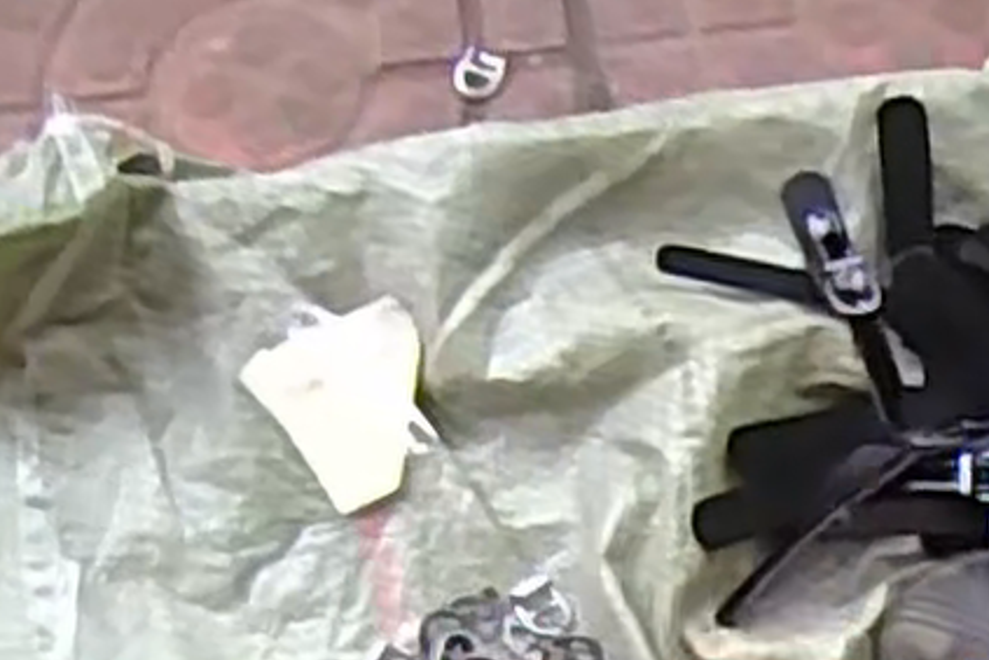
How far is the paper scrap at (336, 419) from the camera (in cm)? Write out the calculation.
Endpoints: (287, 330), (403, 485)
Real size ≈ 6.4 cm
Size in pixels = √((403 − 287)² + (485 − 330)²) = 194 px
Focal length ≈ 1750 px
Depth = focal length × real size / size in pixels = 1750 × 6.4 / 194 = 57.7 cm
